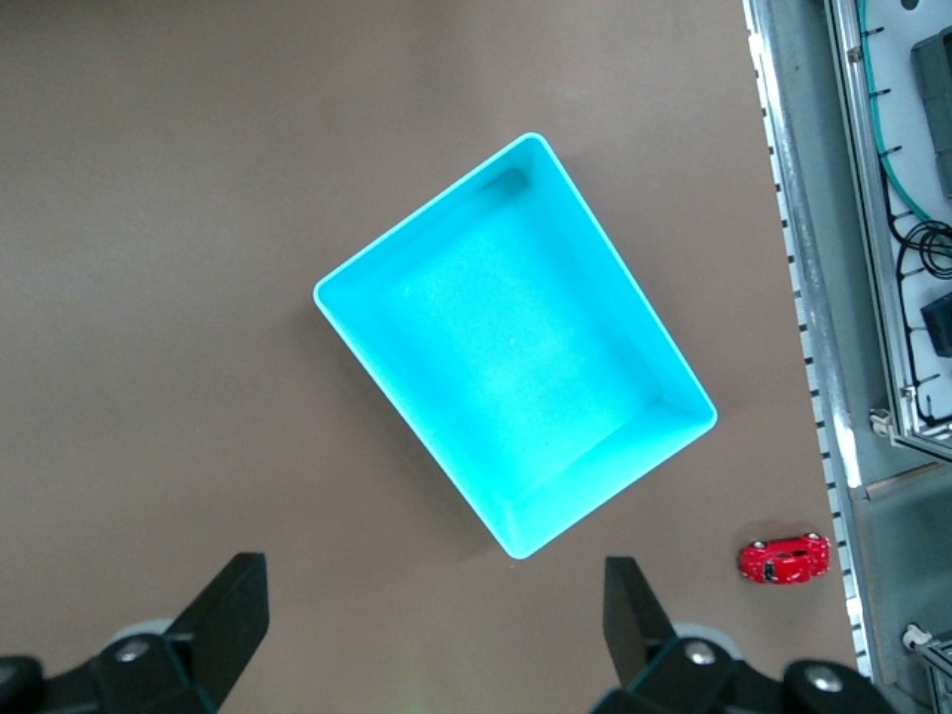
How much is the width of the toy?
=> 4.9 centimetres or so.
Please estimate the real-world length of the toy, taking its longest visible dimension.
=> Maybe 10.5 centimetres.
Distance from the box at (513, 387) to the toy at (783, 558)?
=> I'd say 37.3 centimetres.
What's the distance to the toy from the camera position?
=> Maybe 65.9 centimetres.
